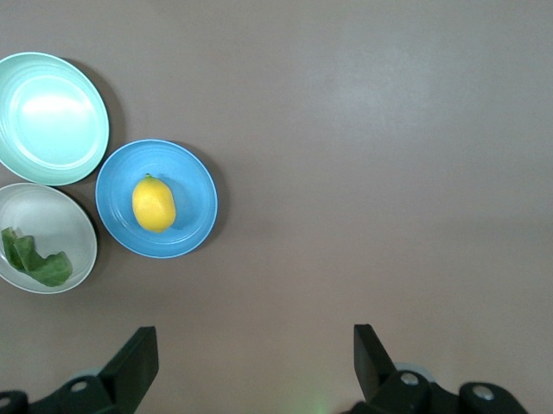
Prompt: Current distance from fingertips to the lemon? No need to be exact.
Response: 39 centimetres

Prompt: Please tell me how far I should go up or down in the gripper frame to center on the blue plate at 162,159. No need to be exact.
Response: up: 10 centimetres

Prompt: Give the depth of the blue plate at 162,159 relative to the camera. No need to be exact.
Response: 54 centimetres

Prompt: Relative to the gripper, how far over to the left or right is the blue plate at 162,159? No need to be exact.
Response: left: 17 centimetres

